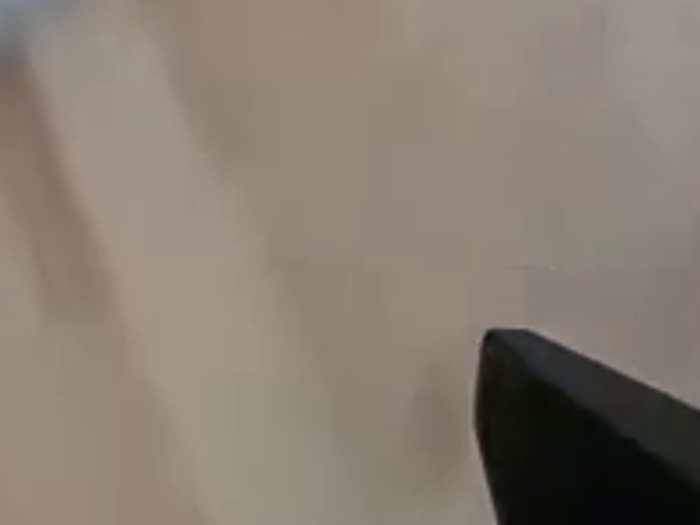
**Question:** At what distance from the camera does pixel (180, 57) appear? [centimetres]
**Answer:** 30.2

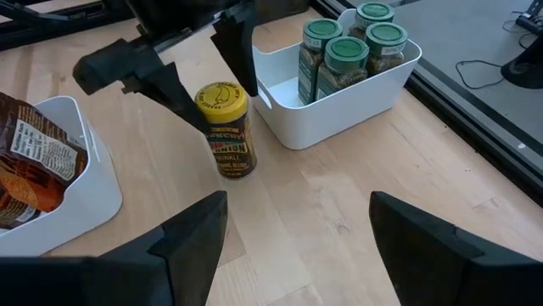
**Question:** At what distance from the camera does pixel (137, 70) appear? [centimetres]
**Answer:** 18.3

